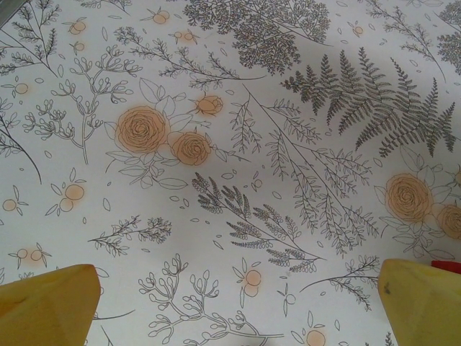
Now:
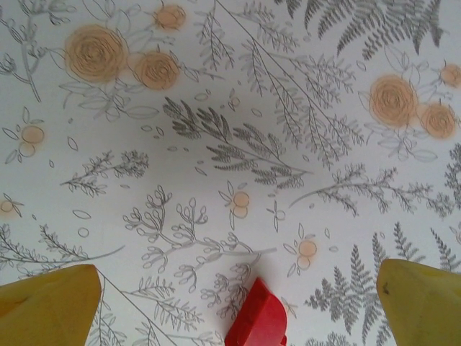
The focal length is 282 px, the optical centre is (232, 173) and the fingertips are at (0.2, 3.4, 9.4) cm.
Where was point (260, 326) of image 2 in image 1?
out of view
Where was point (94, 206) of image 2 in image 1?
[114, 266]
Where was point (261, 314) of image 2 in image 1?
out of view
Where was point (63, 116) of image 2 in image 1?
[103, 179]
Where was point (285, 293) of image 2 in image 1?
out of view
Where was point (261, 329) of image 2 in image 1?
out of view
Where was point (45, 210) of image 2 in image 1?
[69, 263]
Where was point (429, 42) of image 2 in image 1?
[443, 147]
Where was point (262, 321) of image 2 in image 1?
out of view
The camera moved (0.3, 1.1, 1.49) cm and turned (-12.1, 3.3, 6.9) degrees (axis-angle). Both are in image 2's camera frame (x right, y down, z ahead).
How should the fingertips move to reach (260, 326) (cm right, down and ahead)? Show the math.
Match in image 1: out of view, so can't triangulate
Estimated depth ≈ 15.7 cm
Right of the camera = (x - centre x) × depth / focal length = (260 - 232) × 15.7 / 282 = 1.6 cm
Down from the camera = (y - centre y) × depth / focal length = (326 - 173) × 15.7 / 282 = 8.5 cm
Offset = (right, down, depth) - fingertips = (1.6, 8.5, 15.7) - (0.2, 3.4, 9.4) = (1.4, 5.1, 6.3) cm
Between the fingers? no
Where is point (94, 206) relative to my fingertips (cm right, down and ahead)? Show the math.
Match in image 1: (114, 266)
Lens distortion: small
Corrected for the turn = (114, 266) rotated by (12.1, -3.3, -6.9) degrees = (109, 219)
Shift in x = 109 - 94 = 15 px
Pixels from centre = 109 - 232 = -123 px
Depth = (focal length × move right - pixels from centre × move ahead) / shift = (282 × 0.3 - (-123) × 1.49) / 15 = (84.6 - (-183.27)) / 15 = 267.87 / 15 = 17.9 cm
Right of the camera = (x - centre x) × depth / focal length = (94 - 232) × 17.9 / 282 = -8.8 cm
Down from the camera = (y - centre y) × depth / focal length = (206 - 173) × 17.9 / 282 = 2.1 cm
Offset = (right, down, depth) - fingertips = (-8.8, 2.1, 17.9) - (0.2, 3.4, 9.4) = (-9.0, -1.3, 8.5) cm
Between the fingers? no
